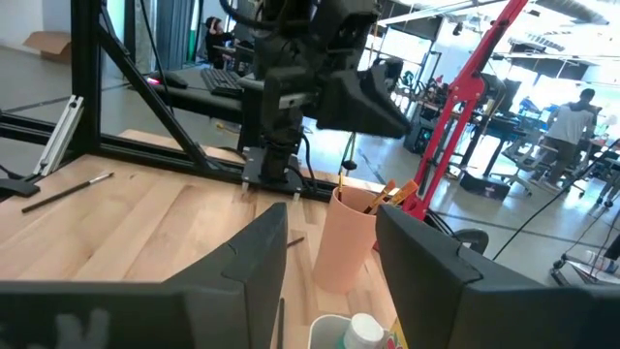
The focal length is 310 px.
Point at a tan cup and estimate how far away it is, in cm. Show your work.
Location: (350, 237)
Opposite edges: (335, 292), (360, 189)
Apparent size = sqrt((360 - 335)**2 + (292 - 189)**2) = 106 px
Real size ~ 14.3 cm
Depth = focal length * real size / apparent size = 310 * 14.3 / 106 = 41.8 cm
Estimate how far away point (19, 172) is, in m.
0.50
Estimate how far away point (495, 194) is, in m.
4.06
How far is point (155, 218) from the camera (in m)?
0.47
